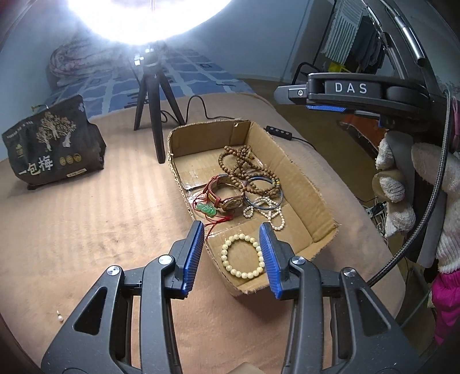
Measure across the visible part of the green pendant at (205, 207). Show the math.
Actual size ≈ 3.2 cm
Edge pixels: (197, 204), (216, 213)
Size in pixels = √((216 − 197)² + (213 − 204)²) = 21 px
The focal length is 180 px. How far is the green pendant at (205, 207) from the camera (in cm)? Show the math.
Distance = focal length × actual size ÷ size in pixels = 180 × 3.2 ÷ 21 = 27.4 cm
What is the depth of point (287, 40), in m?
1.40
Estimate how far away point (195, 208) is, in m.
0.26
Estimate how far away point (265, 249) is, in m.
0.10
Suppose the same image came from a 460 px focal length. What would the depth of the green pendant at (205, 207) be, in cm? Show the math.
Distance = focal length × actual size ÷ size in pixels = 460 × 3.2 ÷ 21 = 70.1 cm
